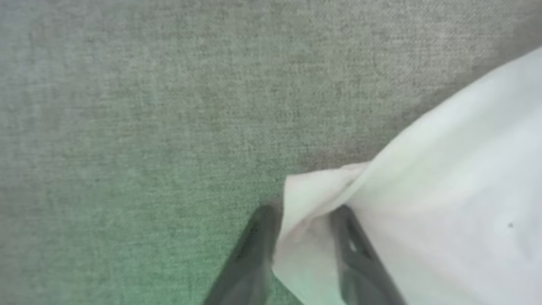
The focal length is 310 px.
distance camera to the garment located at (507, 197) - 84 mm
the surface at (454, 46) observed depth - 92 mm
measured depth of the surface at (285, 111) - 98 mm
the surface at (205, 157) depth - 100 mm
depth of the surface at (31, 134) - 104 mm
